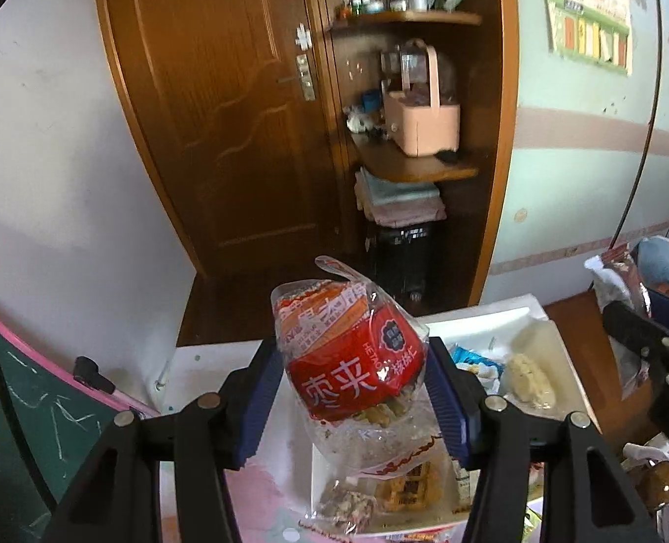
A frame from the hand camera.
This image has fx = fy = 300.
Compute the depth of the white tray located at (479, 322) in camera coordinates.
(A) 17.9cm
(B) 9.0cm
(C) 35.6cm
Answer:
(C)
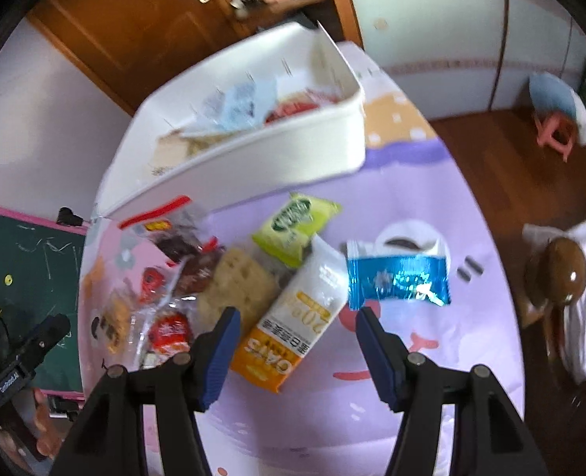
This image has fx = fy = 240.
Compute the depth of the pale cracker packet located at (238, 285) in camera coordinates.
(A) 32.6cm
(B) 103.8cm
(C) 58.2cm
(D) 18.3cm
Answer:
(D)
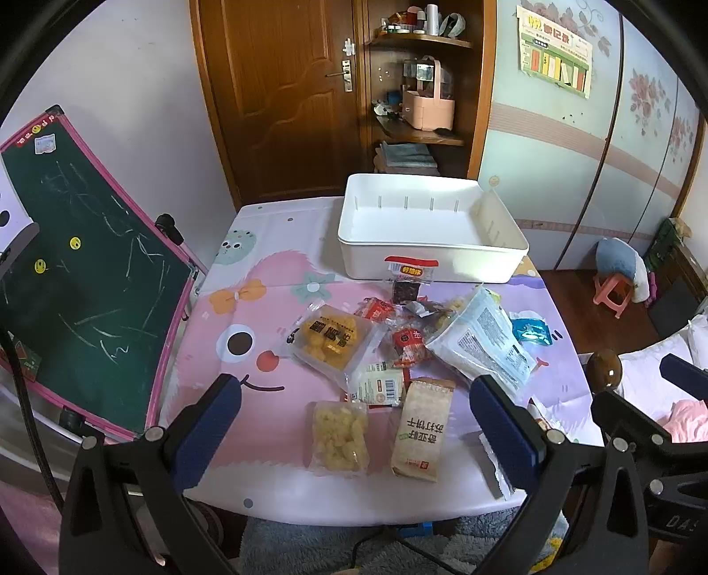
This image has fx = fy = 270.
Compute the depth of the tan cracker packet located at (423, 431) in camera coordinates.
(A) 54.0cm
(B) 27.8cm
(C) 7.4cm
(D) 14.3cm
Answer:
(B)
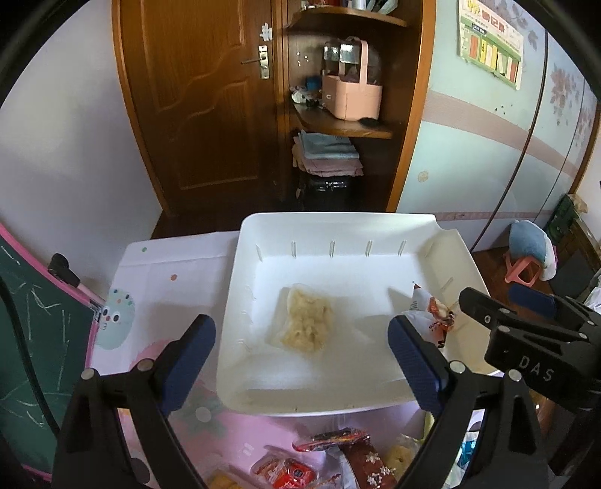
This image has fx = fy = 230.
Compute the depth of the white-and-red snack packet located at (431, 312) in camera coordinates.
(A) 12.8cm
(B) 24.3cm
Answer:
(B)
